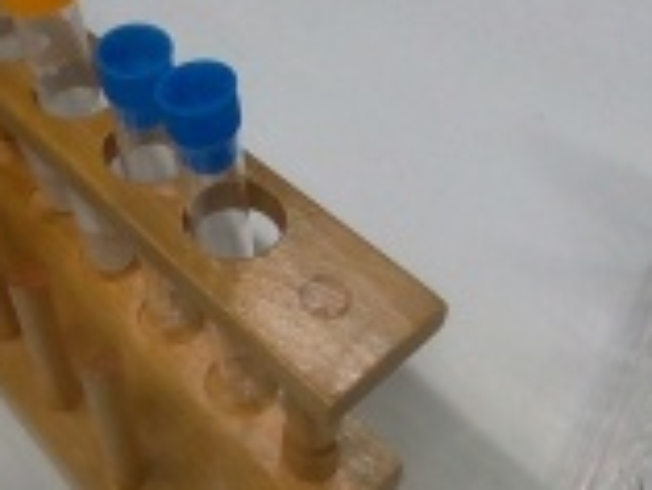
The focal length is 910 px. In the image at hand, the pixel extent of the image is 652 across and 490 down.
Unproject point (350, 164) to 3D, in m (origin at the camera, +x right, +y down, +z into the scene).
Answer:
(0.008, -0.029, 0.332)

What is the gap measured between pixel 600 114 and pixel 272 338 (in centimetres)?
21.8

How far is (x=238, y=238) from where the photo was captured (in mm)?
197

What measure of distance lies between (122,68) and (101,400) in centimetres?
7.4

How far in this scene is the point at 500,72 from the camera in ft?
1.209

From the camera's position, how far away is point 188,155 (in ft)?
0.590

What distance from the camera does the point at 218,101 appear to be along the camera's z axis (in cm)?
17.2

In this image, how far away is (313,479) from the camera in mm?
238

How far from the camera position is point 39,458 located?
25.1 cm

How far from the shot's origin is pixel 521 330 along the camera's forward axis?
0.961ft

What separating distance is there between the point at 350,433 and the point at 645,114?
18.5 cm

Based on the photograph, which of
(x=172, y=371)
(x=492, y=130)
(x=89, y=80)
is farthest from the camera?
(x=492, y=130)

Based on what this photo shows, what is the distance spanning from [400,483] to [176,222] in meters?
0.105

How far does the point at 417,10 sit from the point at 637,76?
90 mm

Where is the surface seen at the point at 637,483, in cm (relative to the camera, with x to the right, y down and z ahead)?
(5.7, 4.5, 18.9)

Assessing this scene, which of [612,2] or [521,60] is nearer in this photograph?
[521,60]

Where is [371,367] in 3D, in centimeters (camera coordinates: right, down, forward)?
(0.8, 2.3, 18.0)

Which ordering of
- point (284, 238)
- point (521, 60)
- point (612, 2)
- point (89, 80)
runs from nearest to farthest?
point (284, 238) → point (89, 80) → point (521, 60) → point (612, 2)

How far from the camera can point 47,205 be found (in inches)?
11.23

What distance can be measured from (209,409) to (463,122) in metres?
0.158

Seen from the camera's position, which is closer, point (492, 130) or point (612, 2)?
point (492, 130)

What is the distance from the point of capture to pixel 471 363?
0.932ft

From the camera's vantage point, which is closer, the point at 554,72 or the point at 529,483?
the point at 529,483
